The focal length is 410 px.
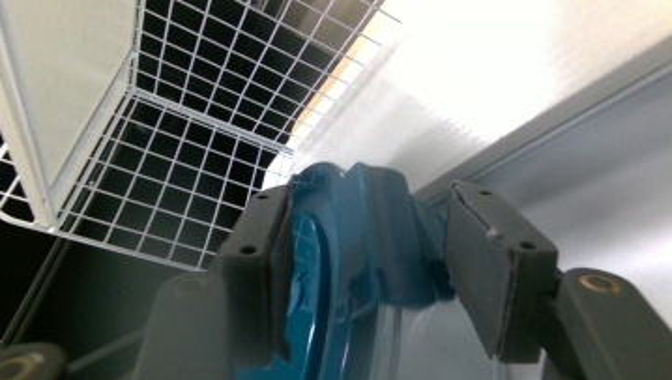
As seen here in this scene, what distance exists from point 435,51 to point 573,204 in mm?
128

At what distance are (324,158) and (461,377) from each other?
0.217 meters

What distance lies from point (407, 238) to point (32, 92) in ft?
0.616

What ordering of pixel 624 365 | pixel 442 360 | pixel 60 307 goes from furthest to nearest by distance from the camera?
pixel 60 307 → pixel 442 360 → pixel 624 365

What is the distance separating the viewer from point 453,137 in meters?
0.181

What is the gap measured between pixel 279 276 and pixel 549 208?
3.96 inches

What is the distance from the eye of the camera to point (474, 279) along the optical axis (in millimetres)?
87

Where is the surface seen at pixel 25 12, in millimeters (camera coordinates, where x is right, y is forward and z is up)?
(-120, 156, 69)

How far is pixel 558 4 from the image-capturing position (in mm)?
150

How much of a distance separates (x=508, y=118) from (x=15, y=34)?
189 millimetres

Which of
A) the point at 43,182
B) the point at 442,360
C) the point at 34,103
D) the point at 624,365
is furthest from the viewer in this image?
the point at 43,182

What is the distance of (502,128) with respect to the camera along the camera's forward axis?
153 millimetres

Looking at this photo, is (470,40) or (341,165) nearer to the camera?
(470,40)

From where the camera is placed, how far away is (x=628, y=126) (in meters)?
0.123

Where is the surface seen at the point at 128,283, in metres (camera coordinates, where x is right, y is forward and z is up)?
(-0.651, 1.265, -0.293)

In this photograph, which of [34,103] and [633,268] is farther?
[34,103]

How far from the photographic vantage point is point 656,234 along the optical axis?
4.18 inches

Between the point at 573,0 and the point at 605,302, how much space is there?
12.5cm

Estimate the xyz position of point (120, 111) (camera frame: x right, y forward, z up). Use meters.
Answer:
(-0.208, 0.390, 0.076)

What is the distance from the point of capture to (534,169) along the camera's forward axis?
0.492ft

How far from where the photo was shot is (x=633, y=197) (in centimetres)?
11.5

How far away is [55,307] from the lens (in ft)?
3.787

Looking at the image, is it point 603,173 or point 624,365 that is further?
point 603,173
